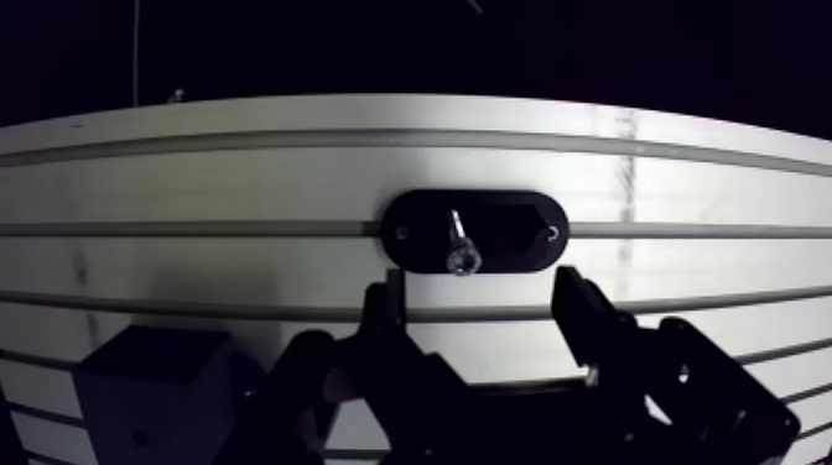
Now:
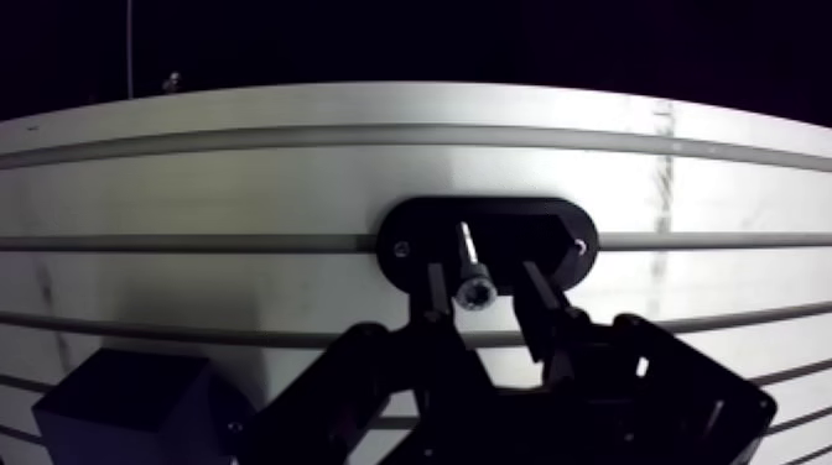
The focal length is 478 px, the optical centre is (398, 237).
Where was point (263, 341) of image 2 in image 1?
[282, 316]
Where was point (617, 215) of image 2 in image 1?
[586, 206]
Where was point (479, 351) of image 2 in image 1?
[468, 325]
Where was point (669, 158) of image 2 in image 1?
[631, 158]
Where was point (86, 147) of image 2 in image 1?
[125, 145]
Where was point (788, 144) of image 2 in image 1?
[744, 145]
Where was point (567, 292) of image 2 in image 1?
[544, 273]
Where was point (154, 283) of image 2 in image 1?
[183, 265]
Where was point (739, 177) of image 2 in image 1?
[698, 174]
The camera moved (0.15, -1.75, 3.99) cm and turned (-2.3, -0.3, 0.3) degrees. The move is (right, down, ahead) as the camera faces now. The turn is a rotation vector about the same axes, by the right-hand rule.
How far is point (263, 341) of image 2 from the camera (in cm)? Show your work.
Match in image 1: (282, 316)
Lens distortion: small
Without the rotation = (282, 316) rotated by (2.3, 0.3, -0.3) degrees = (286, 297)
Disparity in y = 297 − 341 = -44 px
Pixels from centre = 297 − 237 = 60 px
Depth = (focal length × move down − pixels from centre × move ahead) / disparity = (478 × (-1.75) − 60 × 3.99) / (-44) = (-836.5 − 239.4) / (-44) = -1075.9 / (-44) = 24.5 cm
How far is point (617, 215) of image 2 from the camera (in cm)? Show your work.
Match in image 1: (586, 206)
Lens distortion: too large to triangulate
Depth ≈ 21.8 cm
